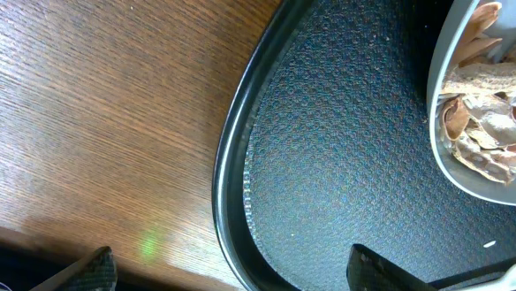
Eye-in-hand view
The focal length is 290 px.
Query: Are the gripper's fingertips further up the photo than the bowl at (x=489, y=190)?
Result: No.
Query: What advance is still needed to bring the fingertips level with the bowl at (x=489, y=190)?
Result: Roughly 5.9 cm ahead of the tips.
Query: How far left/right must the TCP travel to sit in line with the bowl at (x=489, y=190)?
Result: For the bowl at (x=489, y=190): 13.8 cm to the right.
